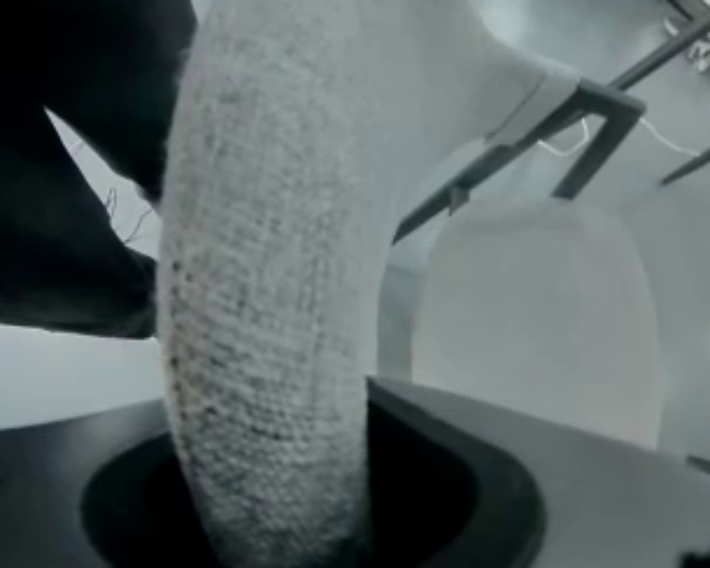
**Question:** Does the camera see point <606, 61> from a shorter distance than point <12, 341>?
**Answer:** No

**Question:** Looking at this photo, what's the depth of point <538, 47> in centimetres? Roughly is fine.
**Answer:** 137 cm

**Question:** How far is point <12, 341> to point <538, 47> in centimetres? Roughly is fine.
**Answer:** 240 cm

